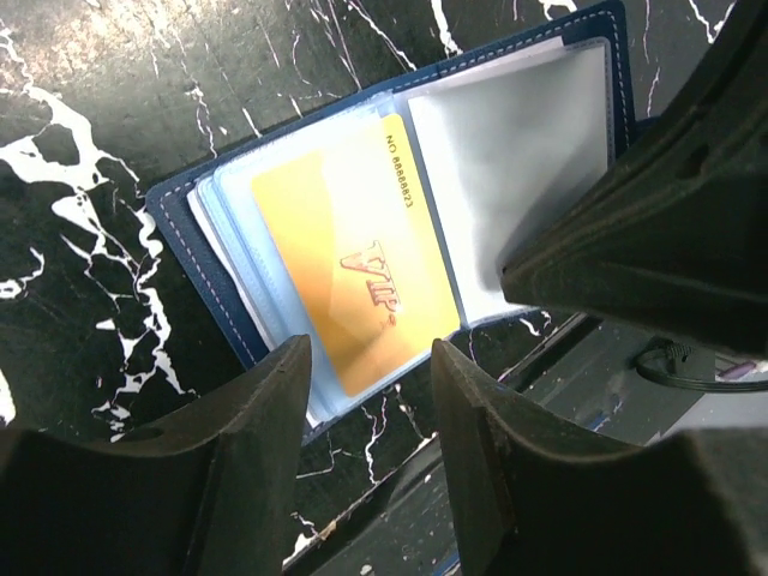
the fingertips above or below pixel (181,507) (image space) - Above.
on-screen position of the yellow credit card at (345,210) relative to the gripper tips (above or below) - Above.
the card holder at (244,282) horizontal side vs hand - Left.
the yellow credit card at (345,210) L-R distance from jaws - 0.8 cm to the left.
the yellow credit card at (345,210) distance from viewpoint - 14.9 cm.
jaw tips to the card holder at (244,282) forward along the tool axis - 1.2 cm.
